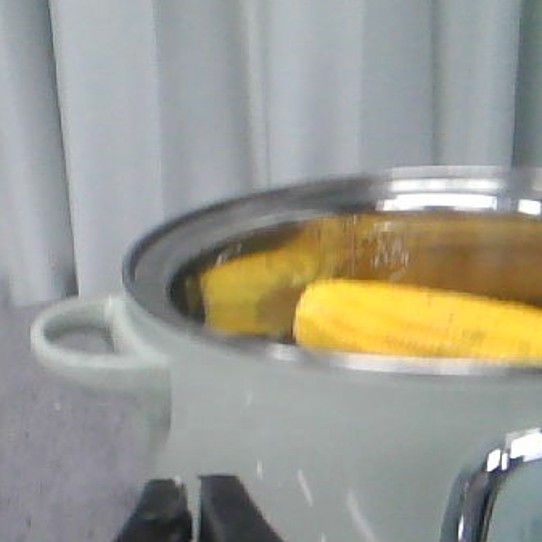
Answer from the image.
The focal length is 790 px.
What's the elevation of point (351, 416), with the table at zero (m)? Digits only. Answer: 0.124
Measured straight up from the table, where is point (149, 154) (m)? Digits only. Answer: 0.116
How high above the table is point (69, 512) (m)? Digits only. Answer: 0.000
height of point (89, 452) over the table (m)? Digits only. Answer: 0.000
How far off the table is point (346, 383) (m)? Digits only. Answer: 0.133
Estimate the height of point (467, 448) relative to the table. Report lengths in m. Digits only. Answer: 0.119
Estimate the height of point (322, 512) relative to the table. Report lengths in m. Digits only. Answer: 0.093
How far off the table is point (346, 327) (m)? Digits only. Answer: 0.082
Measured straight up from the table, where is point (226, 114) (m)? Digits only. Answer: 0.136
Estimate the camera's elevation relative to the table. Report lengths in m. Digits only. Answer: 0.234
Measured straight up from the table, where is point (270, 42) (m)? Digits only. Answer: 0.188
